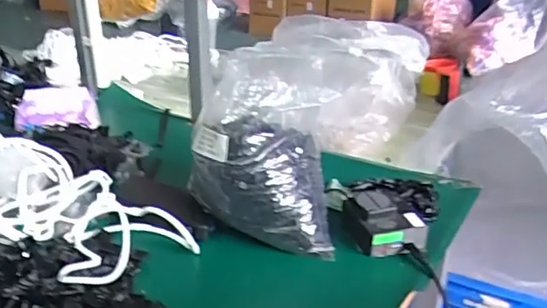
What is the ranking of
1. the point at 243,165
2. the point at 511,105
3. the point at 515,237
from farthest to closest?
the point at 515,237
the point at 511,105
the point at 243,165

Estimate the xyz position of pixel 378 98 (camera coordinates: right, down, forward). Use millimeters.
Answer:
(198, -108, 1100)

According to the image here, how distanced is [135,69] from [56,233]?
1.05m

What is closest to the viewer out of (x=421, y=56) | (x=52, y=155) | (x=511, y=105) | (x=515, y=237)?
(x=52, y=155)

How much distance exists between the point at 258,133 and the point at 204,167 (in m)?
0.08

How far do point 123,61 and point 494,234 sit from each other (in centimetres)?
113.0

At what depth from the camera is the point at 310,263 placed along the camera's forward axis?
0.63m

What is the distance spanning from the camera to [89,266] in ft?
1.91

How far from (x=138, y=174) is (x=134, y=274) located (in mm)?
254

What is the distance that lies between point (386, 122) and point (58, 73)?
91.7cm

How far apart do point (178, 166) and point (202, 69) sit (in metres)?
0.18

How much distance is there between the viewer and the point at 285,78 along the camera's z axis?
694mm

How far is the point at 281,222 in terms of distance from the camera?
613mm

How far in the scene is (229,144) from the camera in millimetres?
576

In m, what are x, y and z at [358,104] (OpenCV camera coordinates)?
(0.156, -0.094, 1.063)

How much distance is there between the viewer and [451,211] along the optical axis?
72.2cm

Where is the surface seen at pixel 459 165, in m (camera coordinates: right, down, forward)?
(0.340, 0.023, 1.071)

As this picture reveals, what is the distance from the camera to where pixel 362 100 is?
3.513 ft

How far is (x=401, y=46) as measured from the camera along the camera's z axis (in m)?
1.18

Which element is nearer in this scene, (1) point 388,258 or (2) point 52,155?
(1) point 388,258

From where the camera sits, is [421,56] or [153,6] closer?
[153,6]

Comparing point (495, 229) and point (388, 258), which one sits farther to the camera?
point (495, 229)

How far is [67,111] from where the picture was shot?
0.93 meters
